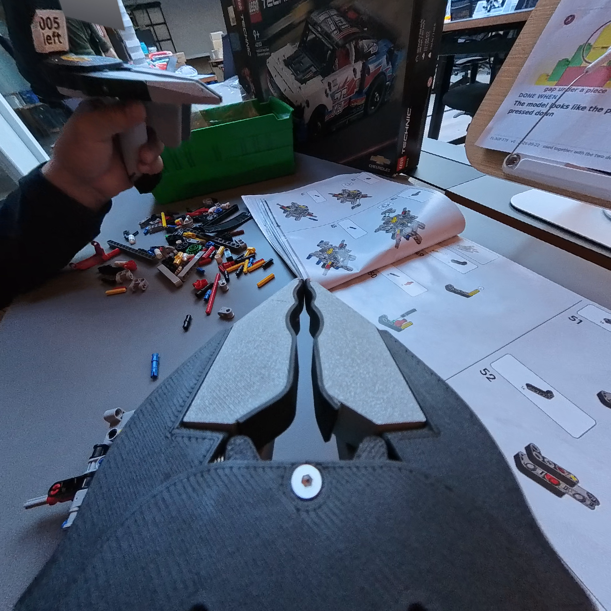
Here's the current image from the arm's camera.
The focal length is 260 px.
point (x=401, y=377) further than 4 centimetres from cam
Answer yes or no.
yes
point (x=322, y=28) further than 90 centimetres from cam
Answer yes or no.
no
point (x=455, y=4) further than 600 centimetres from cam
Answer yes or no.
no
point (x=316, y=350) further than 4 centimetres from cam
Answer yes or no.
yes
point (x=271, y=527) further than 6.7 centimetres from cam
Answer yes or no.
no
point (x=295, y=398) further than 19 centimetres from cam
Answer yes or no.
no
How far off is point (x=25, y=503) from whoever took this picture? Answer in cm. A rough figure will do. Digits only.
15
